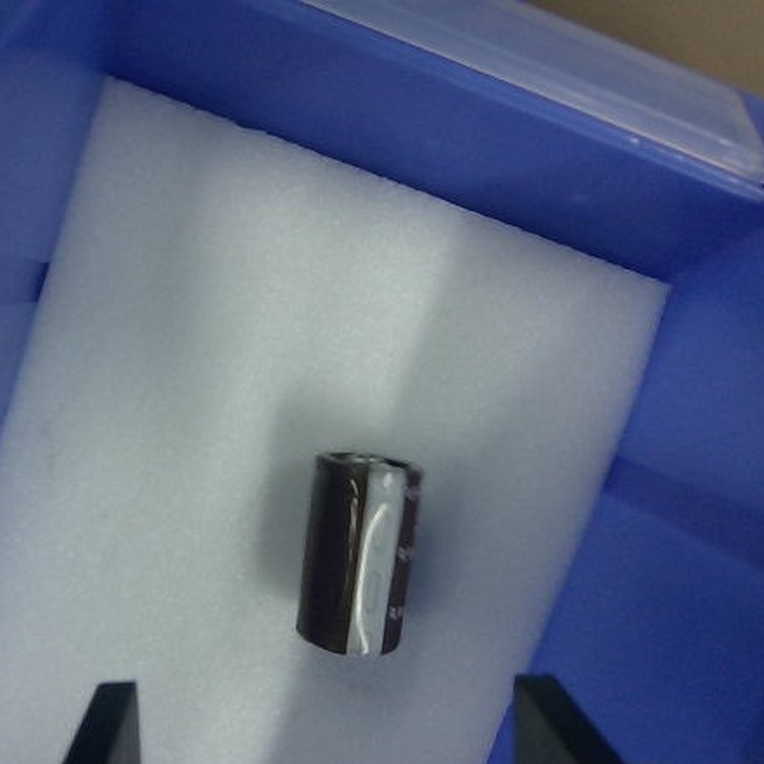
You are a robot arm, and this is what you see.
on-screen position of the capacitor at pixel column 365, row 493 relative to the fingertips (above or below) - Above.
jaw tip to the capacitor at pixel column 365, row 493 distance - 8.5 cm.
